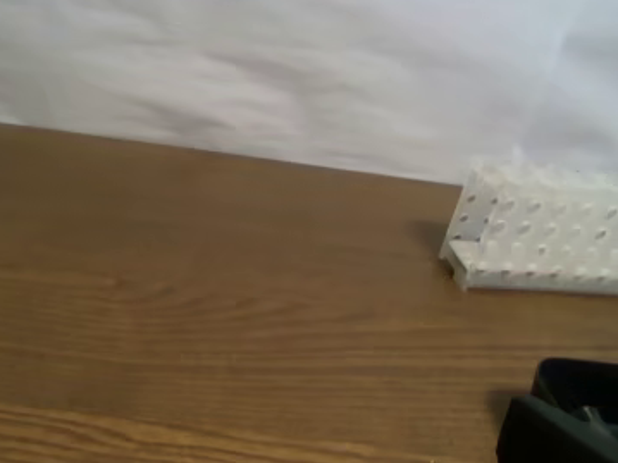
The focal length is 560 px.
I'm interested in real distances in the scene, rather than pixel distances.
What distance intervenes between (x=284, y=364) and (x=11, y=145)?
0.39 metres

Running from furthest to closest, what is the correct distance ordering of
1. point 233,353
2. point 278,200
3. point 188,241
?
1. point 278,200
2. point 188,241
3. point 233,353

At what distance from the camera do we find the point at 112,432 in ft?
0.95

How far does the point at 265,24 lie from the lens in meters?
0.56

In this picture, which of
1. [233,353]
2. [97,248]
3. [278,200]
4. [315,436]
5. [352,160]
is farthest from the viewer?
[352,160]

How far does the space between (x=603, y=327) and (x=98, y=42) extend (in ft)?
1.75

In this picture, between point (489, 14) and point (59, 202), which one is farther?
point (489, 14)

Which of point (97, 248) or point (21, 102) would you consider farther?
point (21, 102)

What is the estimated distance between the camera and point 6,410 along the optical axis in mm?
284

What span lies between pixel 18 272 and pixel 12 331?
0.210 feet

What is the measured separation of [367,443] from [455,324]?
0.15 meters

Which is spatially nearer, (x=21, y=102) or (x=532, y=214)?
(x=532, y=214)

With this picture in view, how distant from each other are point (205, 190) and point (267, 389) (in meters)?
0.26

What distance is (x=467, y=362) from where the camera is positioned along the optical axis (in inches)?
16.00

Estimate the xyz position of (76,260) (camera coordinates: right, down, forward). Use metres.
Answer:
(-0.179, 0.023, 0.409)

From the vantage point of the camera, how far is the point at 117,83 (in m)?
0.58

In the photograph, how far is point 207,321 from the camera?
38.3 cm

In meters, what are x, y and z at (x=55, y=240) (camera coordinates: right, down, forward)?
(-0.204, 0.007, 0.425)

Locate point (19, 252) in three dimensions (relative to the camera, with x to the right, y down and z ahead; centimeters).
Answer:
(-22.3, 1.6, 40.2)

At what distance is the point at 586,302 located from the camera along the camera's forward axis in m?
0.51

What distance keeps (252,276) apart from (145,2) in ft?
1.02

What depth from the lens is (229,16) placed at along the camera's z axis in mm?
557

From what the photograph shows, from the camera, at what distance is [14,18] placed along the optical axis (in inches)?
21.15
